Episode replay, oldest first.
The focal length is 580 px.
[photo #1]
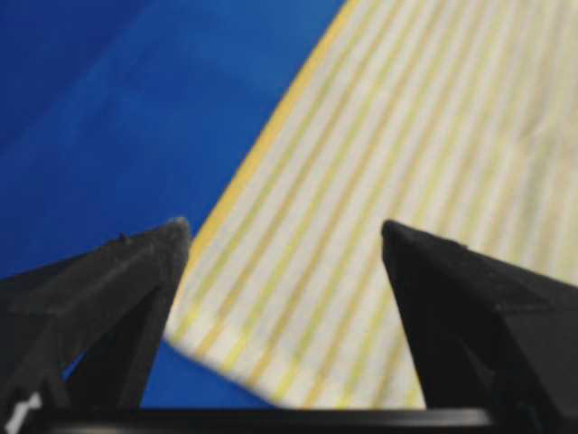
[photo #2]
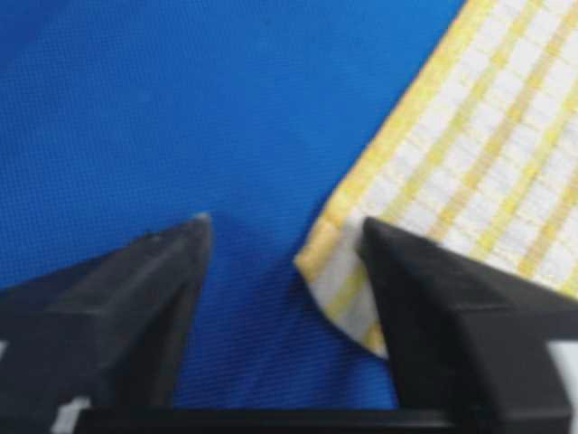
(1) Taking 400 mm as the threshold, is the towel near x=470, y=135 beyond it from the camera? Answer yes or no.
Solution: No
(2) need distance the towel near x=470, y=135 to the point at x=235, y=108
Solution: 69 mm
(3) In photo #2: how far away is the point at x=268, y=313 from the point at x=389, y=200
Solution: 47 mm
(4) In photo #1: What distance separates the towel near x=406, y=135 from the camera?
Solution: 341 mm
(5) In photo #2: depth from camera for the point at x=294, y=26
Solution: 174 mm
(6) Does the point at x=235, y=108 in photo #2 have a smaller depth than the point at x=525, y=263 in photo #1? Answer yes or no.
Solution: Yes
